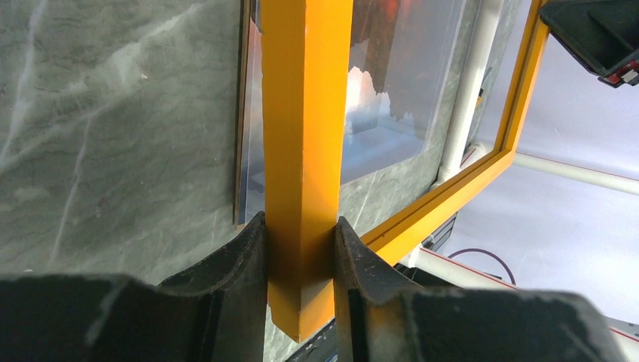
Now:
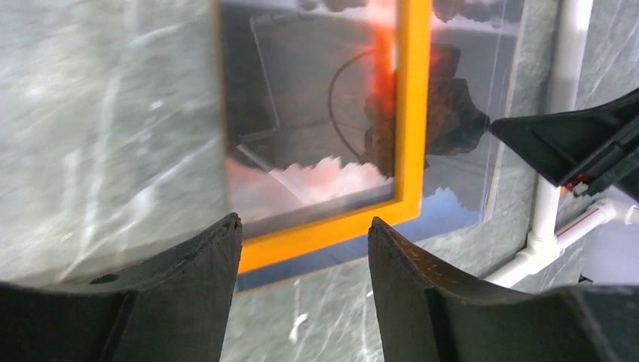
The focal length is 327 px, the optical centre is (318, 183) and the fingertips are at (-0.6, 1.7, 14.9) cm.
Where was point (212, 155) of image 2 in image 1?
[227, 16]
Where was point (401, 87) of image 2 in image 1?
out of view
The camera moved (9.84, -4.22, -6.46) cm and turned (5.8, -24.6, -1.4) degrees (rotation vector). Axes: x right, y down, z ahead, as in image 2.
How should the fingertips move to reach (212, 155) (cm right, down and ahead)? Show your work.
In image 1: (227, 16)
Lens distortion: small
Without the rotation = (227, 16) rotated by (-5.8, 24.6, 1.4) degrees = (374, 59)
Parallax in x = 374 − 212 = 162 px
Pixels from centre = 374 − 318 = 56 px
Depth = (focal length × move right − pixels from centre × move ahead) / parallax = (327 × 9.84 − 56 × (-6.46)) / 162 = (3217.68 − (-361.76)) / 162 = 3579.44 / 162 = 22.1 cm
Right of the camera = (x − centre x) × depth / focal length = (212 − 318) × 22.1 / 327 = -7.2 cm
Down from the camera = (y − centre y) × depth / focal length = (155 − 183) × 22.1 / 327 = -1.9 cm
From the fingertips = (right, down, depth) − fingertips = (-7.2, -1.9, 22.1) − (-0.6, 1.7, 14.9) = (-6.6, -3.6, 7.2) cm
Between the fingers? no
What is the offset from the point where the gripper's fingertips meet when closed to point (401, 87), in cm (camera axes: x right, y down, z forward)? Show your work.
In image 1: out of view, so can't triangulate
Depth ≈ 26.7 cm
Right of the camera = (x − centre x) × depth / focal length = (401 − 318) × 26.7 / 327 = 6.8 cm
Down from the camera = (y − centre y) × depth / focal length = (87 − 183) × 26.7 / 327 = -7.8 cm
From the fingertips = (right, down, depth) − fingertips = (6.8, -7.8, 26.7) − (-0.6, 1.7, 14.9) = (7.4, -9.5, 11.8) cm
Between the fingers? no
